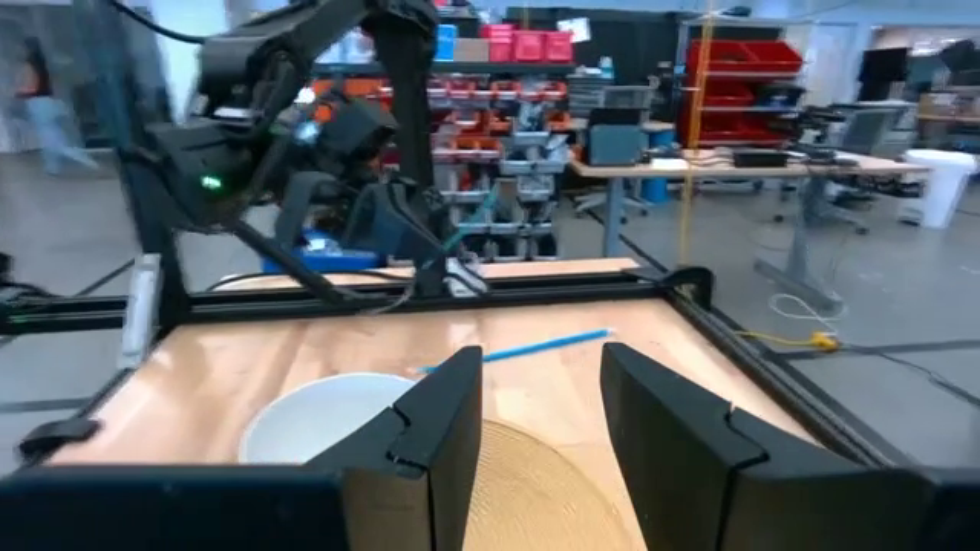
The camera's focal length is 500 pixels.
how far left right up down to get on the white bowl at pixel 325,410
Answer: 16.1cm to the left, then 21.1cm down.
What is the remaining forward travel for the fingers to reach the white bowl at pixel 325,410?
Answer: Around 27.3cm.
